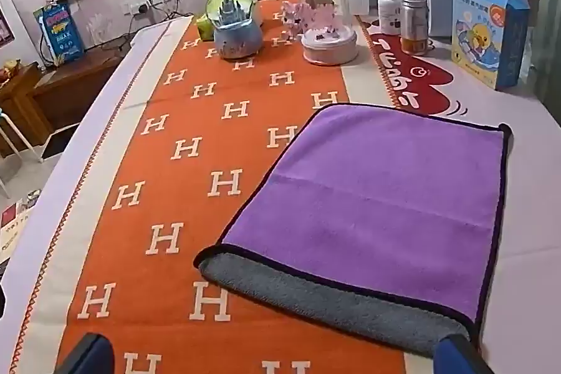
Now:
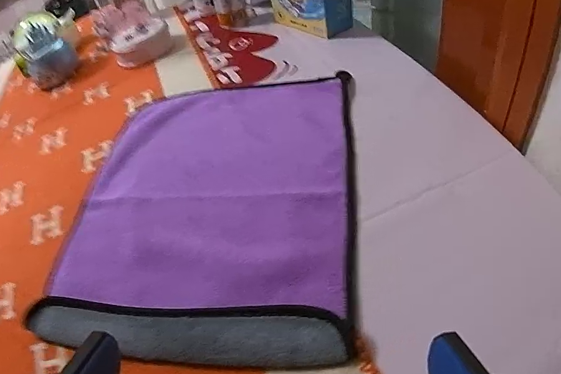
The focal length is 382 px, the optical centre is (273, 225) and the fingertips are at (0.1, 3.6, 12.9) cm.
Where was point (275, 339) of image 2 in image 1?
[419, 328]
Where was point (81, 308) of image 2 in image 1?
[258, 262]
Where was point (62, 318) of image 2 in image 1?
[236, 265]
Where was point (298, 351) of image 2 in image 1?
[434, 343]
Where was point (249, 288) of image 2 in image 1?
[405, 284]
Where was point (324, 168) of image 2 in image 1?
[479, 206]
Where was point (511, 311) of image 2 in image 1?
out of view
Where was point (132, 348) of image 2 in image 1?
[300, 306]
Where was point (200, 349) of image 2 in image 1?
[359, 321]
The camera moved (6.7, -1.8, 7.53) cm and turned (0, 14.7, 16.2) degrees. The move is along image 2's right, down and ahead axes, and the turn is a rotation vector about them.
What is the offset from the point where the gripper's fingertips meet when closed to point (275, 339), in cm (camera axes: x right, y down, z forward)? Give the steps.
Match in image 1: (419, 328)
Lens distortion: too large to triangulate
Estimated depth ≈ 26.7 cm
Right of the camera ≈ 0.1 cm
Down from the camera ≈ 8.2 cm
From the fingertips = (right, down, depth) − fingertips = (0.1, 8.2, 26.7) − (0.1, 3.6, 12.9) = (0.0, 4.6, 13.8) cm
Between the fingers? no
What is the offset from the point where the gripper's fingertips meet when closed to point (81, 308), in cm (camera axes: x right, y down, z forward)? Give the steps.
Match in image 1: (258, 262)
Lens distortion: too large to triangulate
Estimated depth ≈ 30.4 cm
Right of the camera ≈ -17.1 cm
Down from the camera ≈ 7.4 cm
From the fingertips = (right, down, depth) − fingertips = (-17.1, 7.4, 30.4) − (0.1, 3.6, 12.9) = (-17.2, 3.8, 17.5) cm
Between the fingers? no
